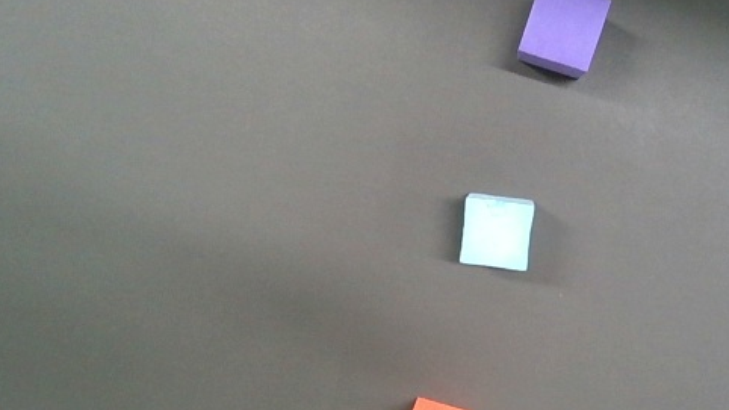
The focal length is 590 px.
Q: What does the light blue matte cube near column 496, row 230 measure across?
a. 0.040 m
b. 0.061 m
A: b
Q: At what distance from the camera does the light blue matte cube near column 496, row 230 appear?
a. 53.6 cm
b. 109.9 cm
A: a
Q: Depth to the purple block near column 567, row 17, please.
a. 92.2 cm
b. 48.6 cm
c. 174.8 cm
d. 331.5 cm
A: b
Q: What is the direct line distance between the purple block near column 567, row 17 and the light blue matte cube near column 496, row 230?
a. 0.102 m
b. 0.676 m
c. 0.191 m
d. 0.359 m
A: c
